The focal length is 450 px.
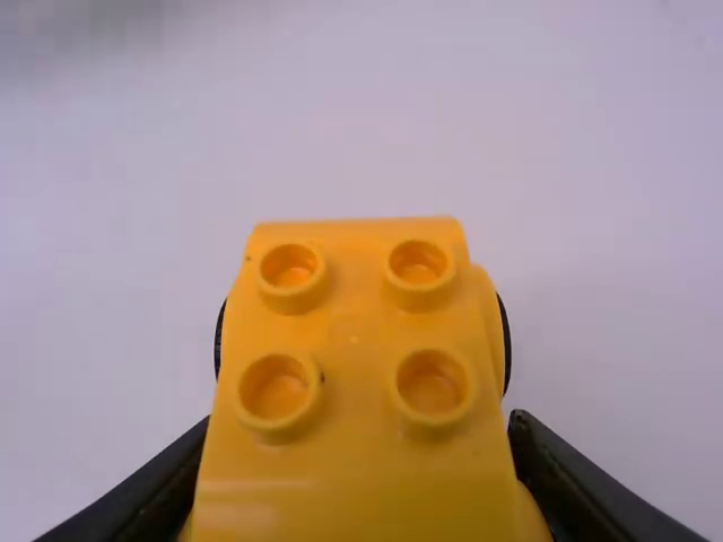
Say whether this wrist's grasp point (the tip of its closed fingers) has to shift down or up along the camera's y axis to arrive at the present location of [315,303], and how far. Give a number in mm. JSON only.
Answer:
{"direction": "up", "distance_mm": 31}

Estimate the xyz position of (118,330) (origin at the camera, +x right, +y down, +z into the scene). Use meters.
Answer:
(-0.110, 0.024, 0.198)

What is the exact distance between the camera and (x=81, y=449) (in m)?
0.177

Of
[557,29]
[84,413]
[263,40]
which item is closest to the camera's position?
[84,413]

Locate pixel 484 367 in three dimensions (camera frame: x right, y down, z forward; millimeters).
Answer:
(17, 13, 61)

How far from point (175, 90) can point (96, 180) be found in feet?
0.229

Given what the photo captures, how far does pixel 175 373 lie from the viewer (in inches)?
7.31

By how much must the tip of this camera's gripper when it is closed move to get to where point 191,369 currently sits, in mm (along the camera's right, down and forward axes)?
(-73, 4, 91)

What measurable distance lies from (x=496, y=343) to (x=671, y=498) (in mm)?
127

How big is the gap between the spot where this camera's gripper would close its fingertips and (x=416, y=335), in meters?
0.042

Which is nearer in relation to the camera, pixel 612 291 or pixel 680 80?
pixel 612 291

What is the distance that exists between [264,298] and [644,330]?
0.531 feet

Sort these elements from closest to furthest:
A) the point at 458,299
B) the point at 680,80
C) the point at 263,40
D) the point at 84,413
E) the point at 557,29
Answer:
the point at 458,299, the point at 84,413, the point at 680,80, the point at 557,29, the point at 263,40

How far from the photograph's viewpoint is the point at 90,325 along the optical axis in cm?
20.0

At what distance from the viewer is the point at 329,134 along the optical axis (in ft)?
0.755

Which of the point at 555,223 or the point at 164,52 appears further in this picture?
the point at 164,52

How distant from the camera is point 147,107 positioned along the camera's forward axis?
0.256 m

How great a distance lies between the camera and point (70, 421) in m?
0.182

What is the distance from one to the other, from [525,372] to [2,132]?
0.318 meters

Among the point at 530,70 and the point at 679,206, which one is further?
the point at 530,70

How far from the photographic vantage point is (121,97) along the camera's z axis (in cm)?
26.3

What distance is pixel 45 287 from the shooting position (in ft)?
0.697

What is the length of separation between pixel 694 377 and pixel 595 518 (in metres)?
0.140

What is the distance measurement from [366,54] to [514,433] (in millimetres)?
235

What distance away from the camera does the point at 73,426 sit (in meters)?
0.182

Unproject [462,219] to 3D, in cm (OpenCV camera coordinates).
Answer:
(4.5, -2.5, 19.9)

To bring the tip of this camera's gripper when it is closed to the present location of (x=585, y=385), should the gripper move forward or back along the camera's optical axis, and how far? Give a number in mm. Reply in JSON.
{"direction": "forward", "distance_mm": 68}
